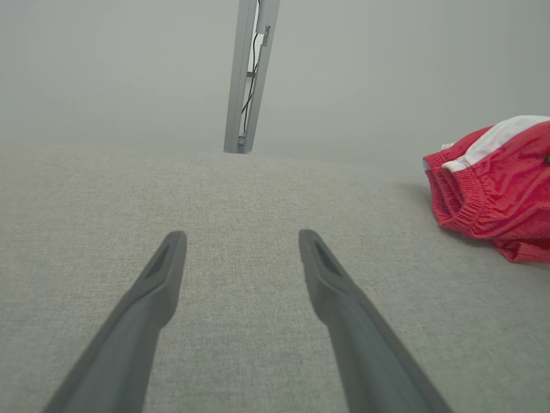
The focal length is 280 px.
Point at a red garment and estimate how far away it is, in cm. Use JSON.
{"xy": [509, 199], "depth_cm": 25.5}
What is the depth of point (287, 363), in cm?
15.3
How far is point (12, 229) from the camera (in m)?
0.20
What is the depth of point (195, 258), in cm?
19.9
